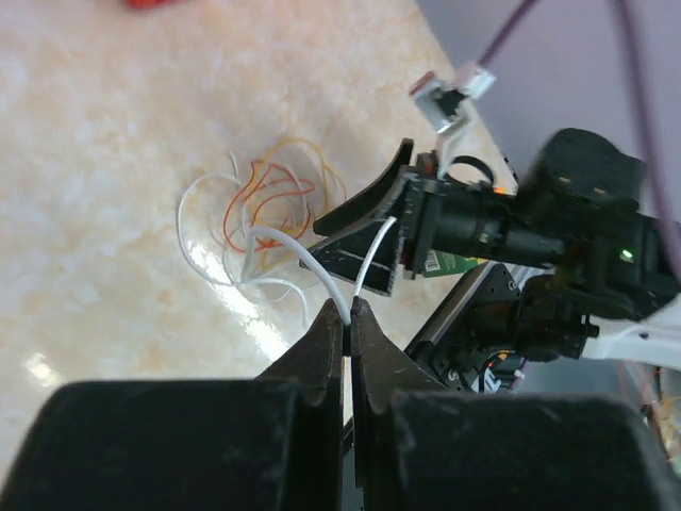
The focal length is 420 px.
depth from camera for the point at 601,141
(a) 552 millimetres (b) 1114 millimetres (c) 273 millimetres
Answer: c
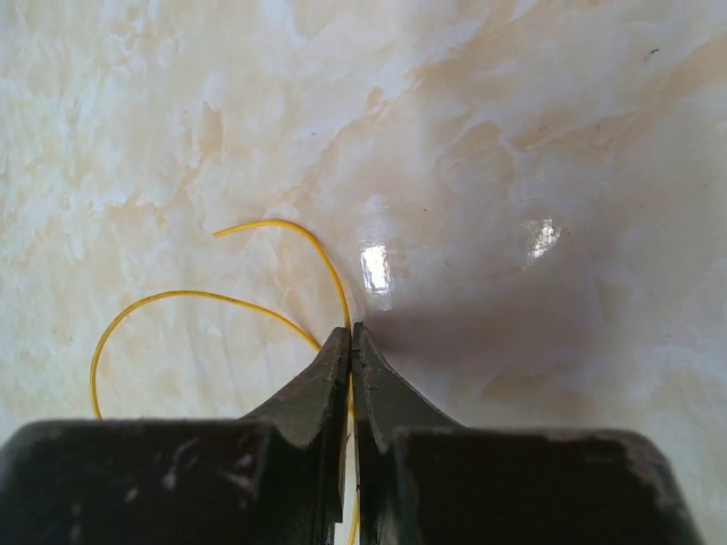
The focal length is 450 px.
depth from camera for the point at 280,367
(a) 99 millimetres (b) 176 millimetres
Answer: b
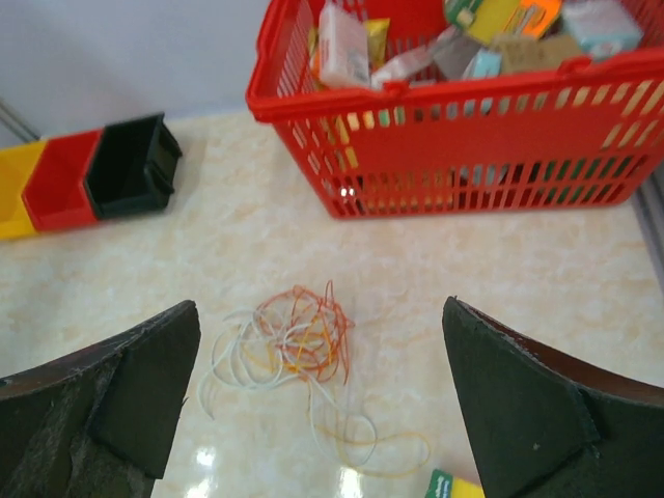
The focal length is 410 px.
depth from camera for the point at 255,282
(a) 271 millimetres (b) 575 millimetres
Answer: b
